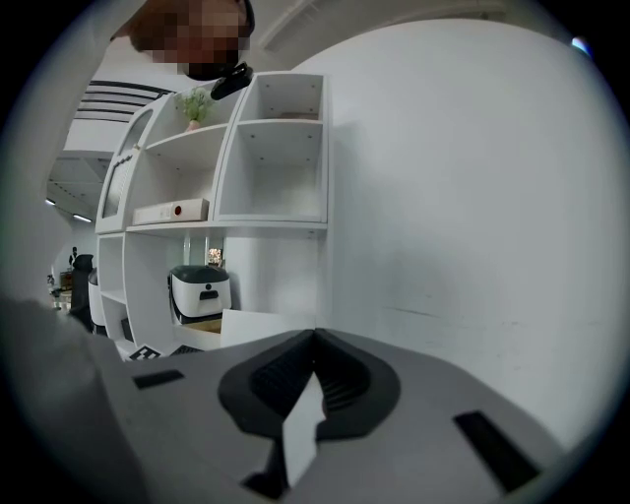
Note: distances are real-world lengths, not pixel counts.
The vector from the spot at 436,321 to the spot at 371,232 has a length of 339 mm.
The spot at 277,283 lies at roughly 904 mm from the camera.
The spot at 426,134 is at a depth of 325 mm.
From the camera's viewpoint, the closer of the spot at 245,324 and the spot at 436,321 is the spot at 436,321.
